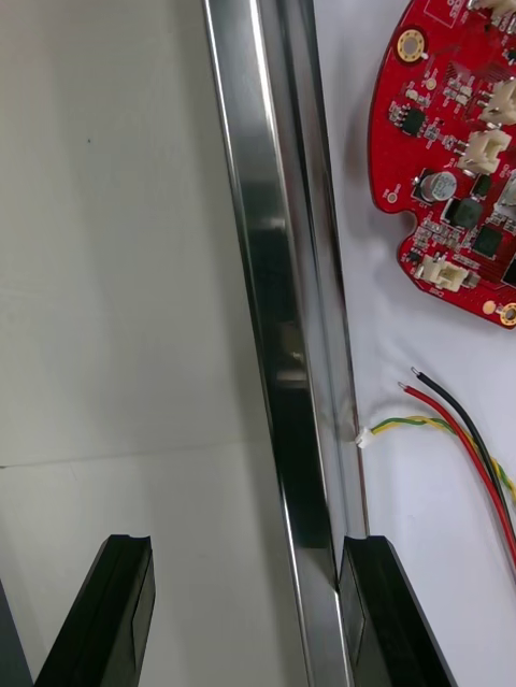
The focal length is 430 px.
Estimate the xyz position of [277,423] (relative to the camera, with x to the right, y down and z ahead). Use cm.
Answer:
(0.4, 1.8, 9.5)

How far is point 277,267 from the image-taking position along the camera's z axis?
0.087 m

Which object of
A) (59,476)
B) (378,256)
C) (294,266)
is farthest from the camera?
(59,476)

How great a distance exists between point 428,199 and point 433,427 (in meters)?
0.065

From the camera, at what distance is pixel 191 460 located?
0.436ft

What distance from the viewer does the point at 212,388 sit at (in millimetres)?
127

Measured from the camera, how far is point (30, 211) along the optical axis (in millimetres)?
118

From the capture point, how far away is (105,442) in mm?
133

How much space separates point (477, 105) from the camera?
0.094 meters

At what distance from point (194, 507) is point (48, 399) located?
0.189ft

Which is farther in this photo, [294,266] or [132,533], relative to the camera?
[132,533]

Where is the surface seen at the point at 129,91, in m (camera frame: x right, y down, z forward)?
(-0.034, -0.066, 0.110)

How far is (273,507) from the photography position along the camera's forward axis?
5.33 inches

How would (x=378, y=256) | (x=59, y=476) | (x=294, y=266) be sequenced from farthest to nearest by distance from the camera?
(x=59, y=476) → (x=378, y=256) → (x=294, y=266)

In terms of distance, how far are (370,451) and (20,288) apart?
11.5 centimetres

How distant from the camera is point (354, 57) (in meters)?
0.104

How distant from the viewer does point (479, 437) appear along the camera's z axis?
0.408 feet

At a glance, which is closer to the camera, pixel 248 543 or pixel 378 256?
pixel 378 256

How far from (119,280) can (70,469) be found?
6.5 centimetres

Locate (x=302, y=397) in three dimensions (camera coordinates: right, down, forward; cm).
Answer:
(1.0, 1.2, 9.3)

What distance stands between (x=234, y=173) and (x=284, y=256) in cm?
1.9

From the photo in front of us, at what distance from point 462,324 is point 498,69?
0.198 ft

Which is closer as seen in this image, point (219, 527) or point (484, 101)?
point (484, 101)
